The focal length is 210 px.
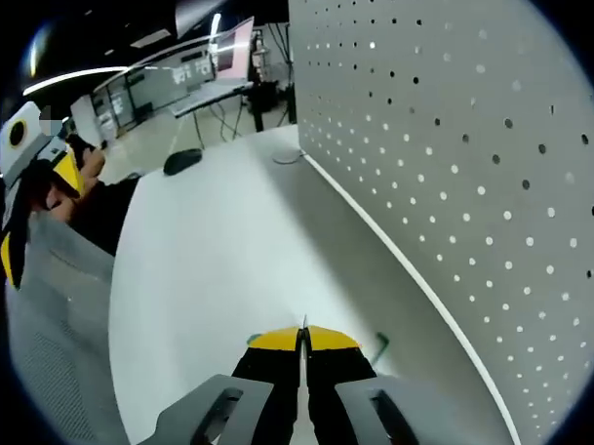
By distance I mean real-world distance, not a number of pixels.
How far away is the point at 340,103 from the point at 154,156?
3.43m

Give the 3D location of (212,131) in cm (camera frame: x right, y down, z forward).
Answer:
(-130.9, -141.0, 277.3)

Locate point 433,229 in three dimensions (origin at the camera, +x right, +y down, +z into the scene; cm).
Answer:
(11.8, 0.5, 15.1)

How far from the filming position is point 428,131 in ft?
0.40

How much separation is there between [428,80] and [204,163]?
1.397 feet

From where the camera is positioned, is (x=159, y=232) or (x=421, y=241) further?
(x=159, y=232)

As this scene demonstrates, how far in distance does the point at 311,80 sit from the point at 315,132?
8.4 cm

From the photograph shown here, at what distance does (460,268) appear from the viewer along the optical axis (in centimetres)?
12.9

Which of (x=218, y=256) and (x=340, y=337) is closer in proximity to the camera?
(x=340, y=337)

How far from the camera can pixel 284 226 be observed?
0.26m

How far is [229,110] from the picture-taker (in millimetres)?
3252

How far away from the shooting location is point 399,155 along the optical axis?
16.2 cm

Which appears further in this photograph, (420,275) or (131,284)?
(131,284)

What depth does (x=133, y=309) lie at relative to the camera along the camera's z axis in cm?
18.0

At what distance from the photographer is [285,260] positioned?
0.734 ft

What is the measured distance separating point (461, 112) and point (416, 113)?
4.1 cm

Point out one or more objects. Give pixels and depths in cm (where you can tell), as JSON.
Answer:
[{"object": "hook assembly", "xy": [385, 341], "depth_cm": 15.2}, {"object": "small round disc", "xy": [285, 157], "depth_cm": 38.0}, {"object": "dark computer mouse", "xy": [182, 161], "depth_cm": 39.3}, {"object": "person", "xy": [90, 188]}, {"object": "monitor", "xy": [231, 47]}, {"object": "pegboard mounting plate", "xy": [456, 164], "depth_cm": 10.9}]

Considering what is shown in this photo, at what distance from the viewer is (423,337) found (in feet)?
0.48
